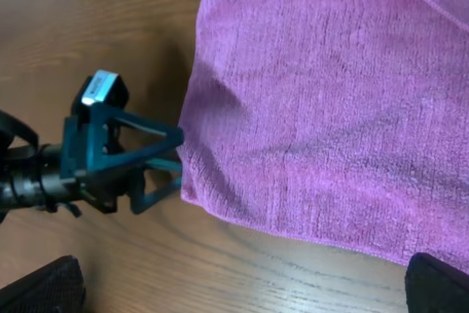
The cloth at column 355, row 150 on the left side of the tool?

no

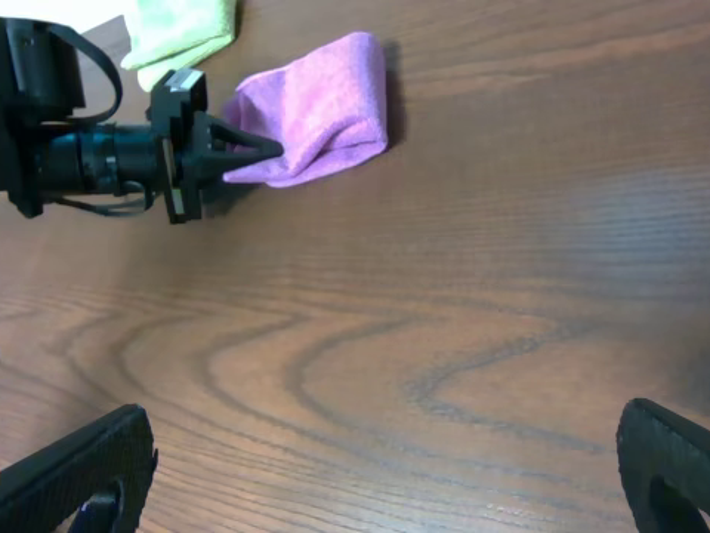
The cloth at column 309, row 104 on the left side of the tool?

yes

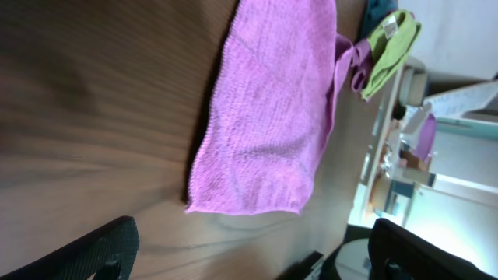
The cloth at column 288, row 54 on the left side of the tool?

no

